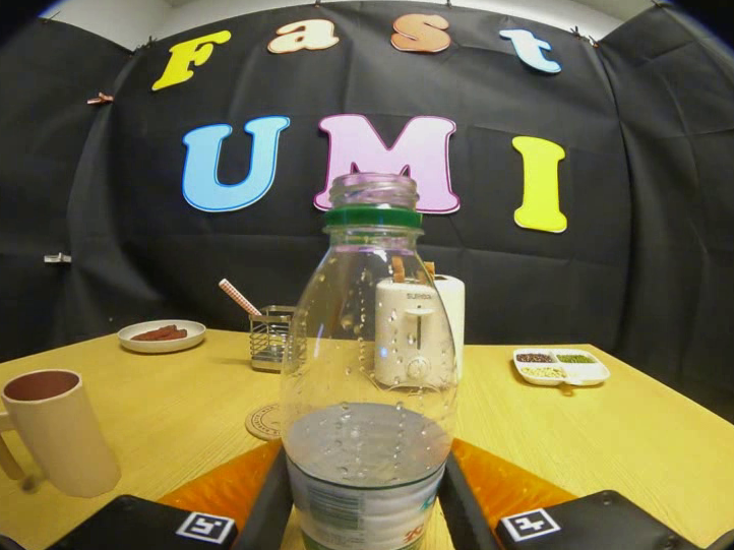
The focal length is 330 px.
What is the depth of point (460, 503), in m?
0.087
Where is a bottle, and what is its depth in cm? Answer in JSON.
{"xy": [370, 366], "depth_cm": 9.6}
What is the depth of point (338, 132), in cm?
71.6
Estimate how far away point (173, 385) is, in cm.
37.6
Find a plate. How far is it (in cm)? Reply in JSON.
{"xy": [148, 346], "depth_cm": 53.7}
